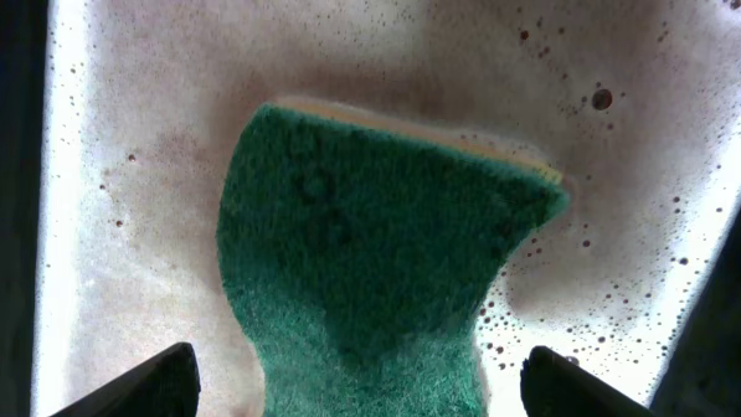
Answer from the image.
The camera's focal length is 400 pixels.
### For a straight-on approach to the green sponge near 370,309, what lateral and vertical repositioning does the gripper need first? I need it in mm. Just the number. Positive means right and up.
[3, 17]

### How far does the camera sit from the green sponge near 370,309? I need it in mm. Just the number.
88

